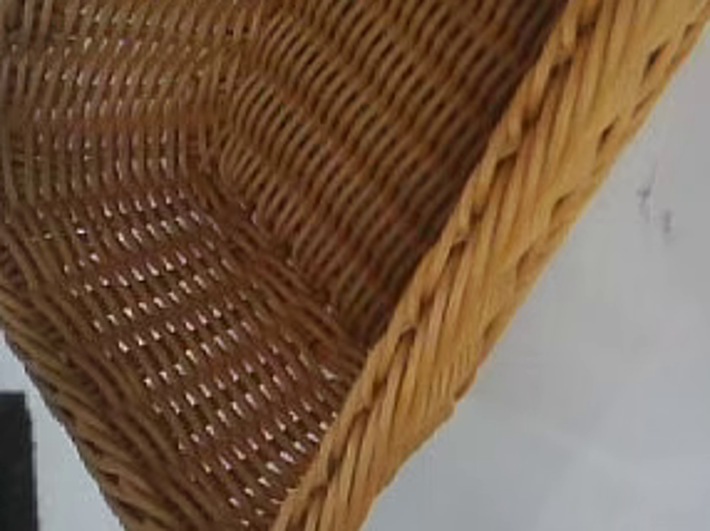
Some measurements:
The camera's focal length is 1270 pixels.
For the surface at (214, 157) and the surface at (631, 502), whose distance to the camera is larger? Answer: surface at (214, 157)
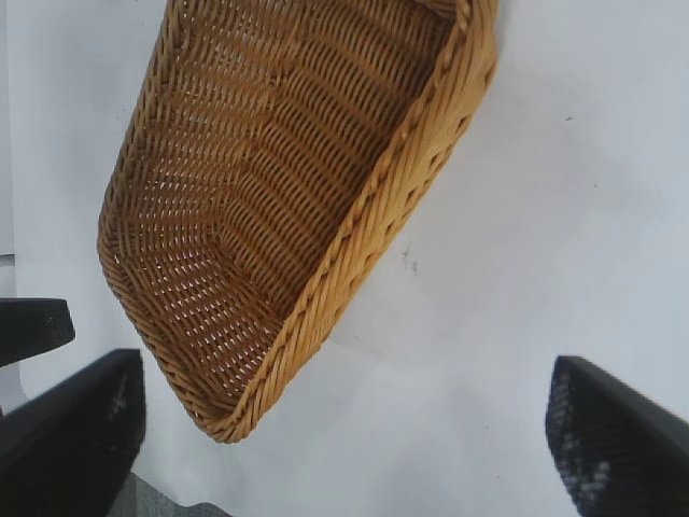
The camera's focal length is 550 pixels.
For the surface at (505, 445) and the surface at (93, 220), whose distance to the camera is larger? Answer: surface at (93, 220)
